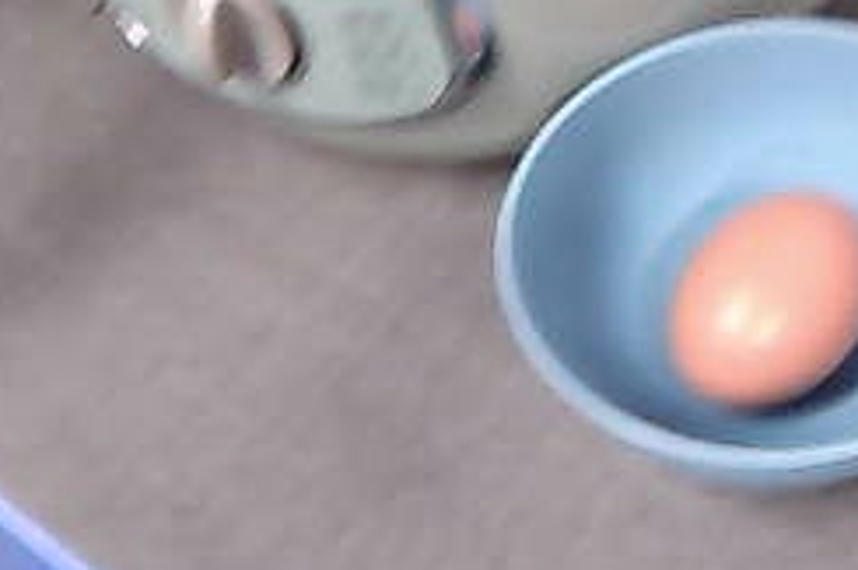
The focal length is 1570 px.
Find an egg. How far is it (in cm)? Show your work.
Location: (779, 295)
Endpoints: (708, 398), (838, 203)
Size in pixels = √((838 - 708)² + (398 - 203)²) = 234 px
Physical size ≈ 5.6 cm
Depth = focal length · physical size / size in pixels = 1570 · 5.6 / 234 = 37.6 cm
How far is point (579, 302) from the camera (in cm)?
39.9
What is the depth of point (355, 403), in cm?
43.2
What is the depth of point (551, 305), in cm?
39.0
